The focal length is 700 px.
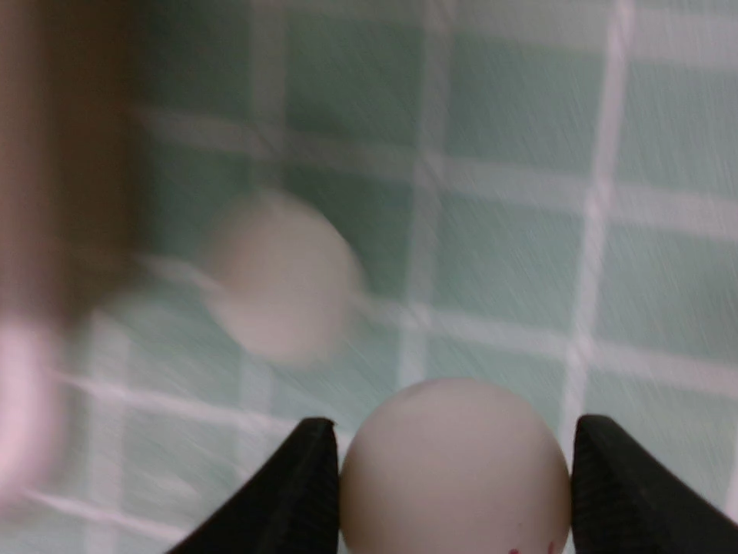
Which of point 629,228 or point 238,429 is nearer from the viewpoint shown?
point 629,228

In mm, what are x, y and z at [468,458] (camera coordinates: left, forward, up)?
(-16, 111, -29)

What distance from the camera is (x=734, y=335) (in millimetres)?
164

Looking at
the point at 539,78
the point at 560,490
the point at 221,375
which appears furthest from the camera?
the point at 221,375

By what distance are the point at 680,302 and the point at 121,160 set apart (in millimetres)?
146

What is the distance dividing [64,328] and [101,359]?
13mm

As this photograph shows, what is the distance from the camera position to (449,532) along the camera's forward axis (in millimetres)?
105

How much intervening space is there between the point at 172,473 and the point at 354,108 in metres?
0.114

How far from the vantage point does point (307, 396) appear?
7.49 inches

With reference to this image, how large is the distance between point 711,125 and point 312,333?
0.363 feet

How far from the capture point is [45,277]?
0.654ft

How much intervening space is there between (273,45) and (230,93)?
1.6 cm

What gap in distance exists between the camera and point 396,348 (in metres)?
0.183

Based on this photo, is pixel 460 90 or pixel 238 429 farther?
pixel 238 429

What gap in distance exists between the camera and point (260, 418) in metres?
0.194

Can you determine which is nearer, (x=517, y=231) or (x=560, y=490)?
(x=560, y=490)

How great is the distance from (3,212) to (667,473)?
17.7cm

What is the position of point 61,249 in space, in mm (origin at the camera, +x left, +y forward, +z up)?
(82, 196, 7)

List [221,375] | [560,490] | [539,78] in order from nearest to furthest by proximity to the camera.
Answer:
[560,490] < [539,78] < [221,375]

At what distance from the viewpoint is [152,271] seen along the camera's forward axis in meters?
0.192

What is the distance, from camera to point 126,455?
0.671 feet

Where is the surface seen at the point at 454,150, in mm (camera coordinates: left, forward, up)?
(-21, 170, 31)

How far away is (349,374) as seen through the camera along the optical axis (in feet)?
0.612
